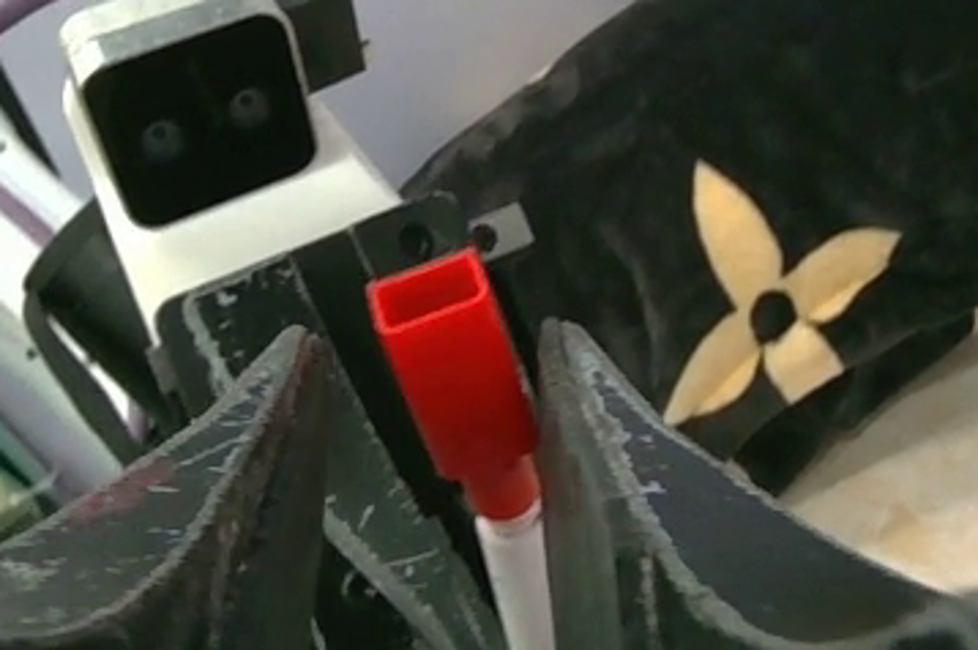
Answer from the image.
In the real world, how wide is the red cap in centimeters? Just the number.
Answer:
1.3
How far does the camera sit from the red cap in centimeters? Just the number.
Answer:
13.0
